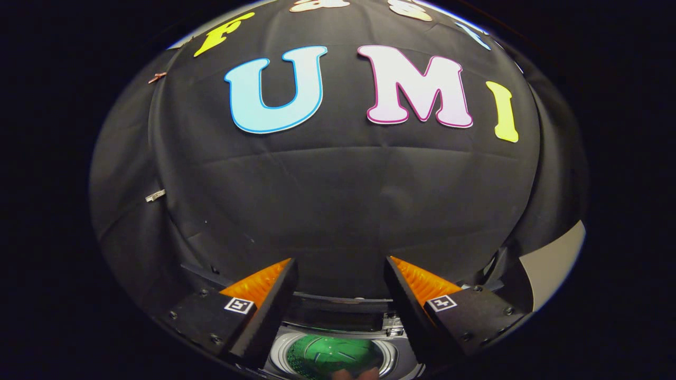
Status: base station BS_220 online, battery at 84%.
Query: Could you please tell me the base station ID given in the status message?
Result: BS_220
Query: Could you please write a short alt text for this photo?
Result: A fisheye view from a gripper with orange-tipped jaws facing black cloth decorated with colorful letters.
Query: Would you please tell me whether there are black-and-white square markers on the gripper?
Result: Yes, there is a black-and-white square marker on each side of the gripper.
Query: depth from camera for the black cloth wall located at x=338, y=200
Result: 53.3 cm
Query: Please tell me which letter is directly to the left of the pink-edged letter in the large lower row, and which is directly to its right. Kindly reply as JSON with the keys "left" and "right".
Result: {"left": "U", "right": "I"}
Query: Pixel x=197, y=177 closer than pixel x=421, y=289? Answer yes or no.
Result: no
